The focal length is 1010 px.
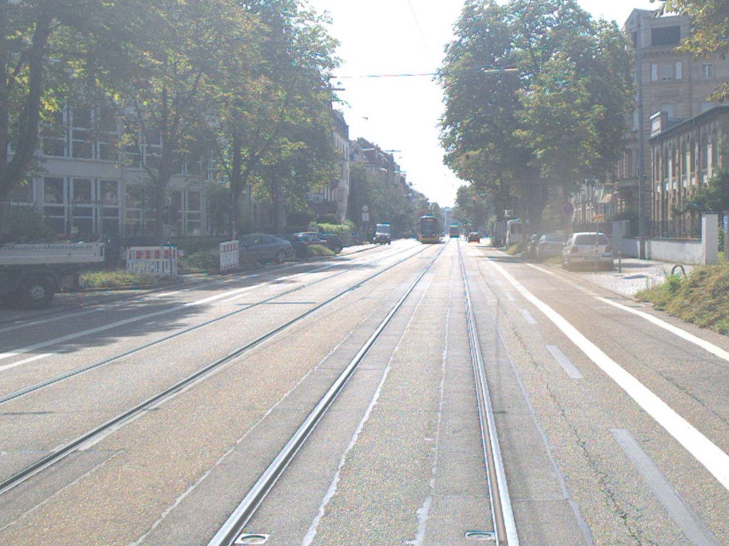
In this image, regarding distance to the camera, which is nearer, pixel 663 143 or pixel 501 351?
pixel 501 351

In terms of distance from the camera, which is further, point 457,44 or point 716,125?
point 457,44

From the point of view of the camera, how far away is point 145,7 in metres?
22.9

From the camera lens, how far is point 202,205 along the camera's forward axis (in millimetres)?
68713

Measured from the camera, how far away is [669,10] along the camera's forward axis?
15552mm

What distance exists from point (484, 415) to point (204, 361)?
4817 mm

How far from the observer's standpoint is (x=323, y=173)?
6920 cm

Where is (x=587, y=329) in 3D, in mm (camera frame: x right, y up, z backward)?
(3541, -855, -15848)

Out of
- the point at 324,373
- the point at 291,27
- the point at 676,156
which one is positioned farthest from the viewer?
the point at 676,156

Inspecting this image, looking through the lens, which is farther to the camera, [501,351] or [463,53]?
[463,53]

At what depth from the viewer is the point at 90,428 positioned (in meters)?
8.32

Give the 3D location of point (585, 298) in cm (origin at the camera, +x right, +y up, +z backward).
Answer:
(513, -57, -2321)

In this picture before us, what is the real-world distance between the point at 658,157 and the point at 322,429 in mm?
70684

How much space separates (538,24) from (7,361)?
176ft

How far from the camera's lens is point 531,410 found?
8.82m

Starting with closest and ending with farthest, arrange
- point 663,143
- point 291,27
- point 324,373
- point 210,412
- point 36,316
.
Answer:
point 210,412
point 324,373
point 36,316
point 291,27
point 663,143

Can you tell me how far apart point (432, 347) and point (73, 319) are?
8856mm

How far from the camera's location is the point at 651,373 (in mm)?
10855

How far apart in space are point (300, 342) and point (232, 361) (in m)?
1.93

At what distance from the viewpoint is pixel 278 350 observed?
1341cm

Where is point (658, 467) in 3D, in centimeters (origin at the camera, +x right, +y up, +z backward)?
(196, -124, -664)

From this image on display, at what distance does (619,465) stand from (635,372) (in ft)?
15.3

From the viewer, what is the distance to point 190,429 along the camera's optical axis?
8.27m
